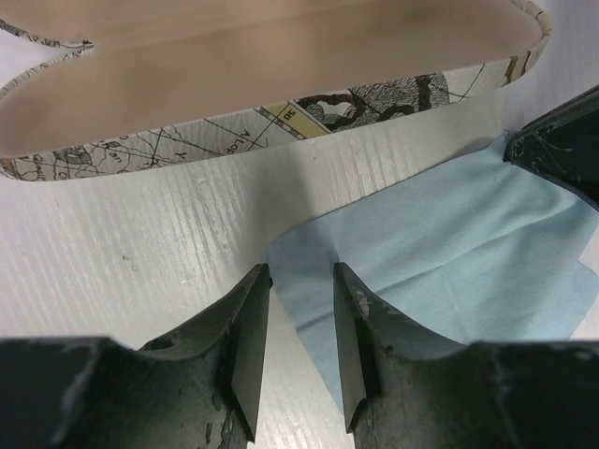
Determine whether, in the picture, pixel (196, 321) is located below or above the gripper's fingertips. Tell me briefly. Pixel (196, 321) appears below the gripper's fingertips in the picture.
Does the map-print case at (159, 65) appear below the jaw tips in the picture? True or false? False.
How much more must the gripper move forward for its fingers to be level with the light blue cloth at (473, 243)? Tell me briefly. 1.0 centimeters more.
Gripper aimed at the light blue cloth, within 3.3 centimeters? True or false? False
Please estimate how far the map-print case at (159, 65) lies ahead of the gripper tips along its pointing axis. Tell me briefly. Around 3.6 centimeters to go.
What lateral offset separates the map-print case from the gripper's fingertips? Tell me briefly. For the map-print case: 4.5 centimeters to the left.
